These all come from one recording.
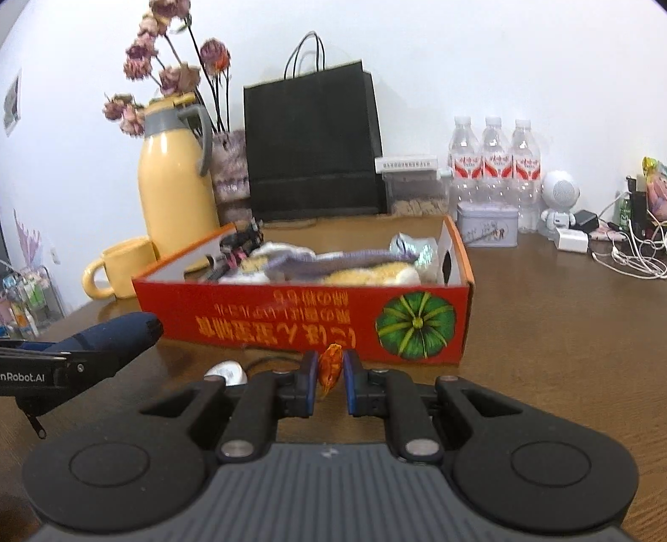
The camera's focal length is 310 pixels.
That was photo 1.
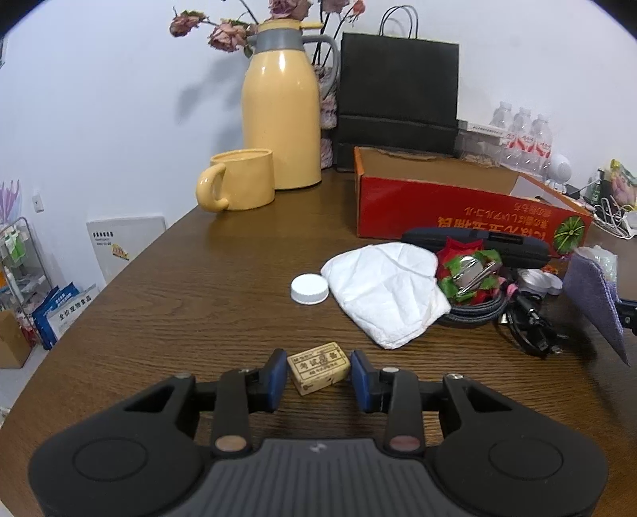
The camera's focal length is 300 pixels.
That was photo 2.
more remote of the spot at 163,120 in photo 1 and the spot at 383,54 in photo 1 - the spot at 383,54 in photo 1
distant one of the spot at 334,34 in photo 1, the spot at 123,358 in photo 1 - the spot at 334,34 in photo 1
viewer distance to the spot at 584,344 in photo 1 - 22.1 centimeters
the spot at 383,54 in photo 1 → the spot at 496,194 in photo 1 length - 36.8 centimeters
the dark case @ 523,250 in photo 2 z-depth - 19.7 centimeters
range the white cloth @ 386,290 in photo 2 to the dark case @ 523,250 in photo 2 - 12.2 centimeters
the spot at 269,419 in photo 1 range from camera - 6.6 centimeters
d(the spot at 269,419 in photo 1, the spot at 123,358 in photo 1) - 18.1 centimeters
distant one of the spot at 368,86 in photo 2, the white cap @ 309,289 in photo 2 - the spot at 368,86 in photo 2
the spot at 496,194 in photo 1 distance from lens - 53.5 centimeters
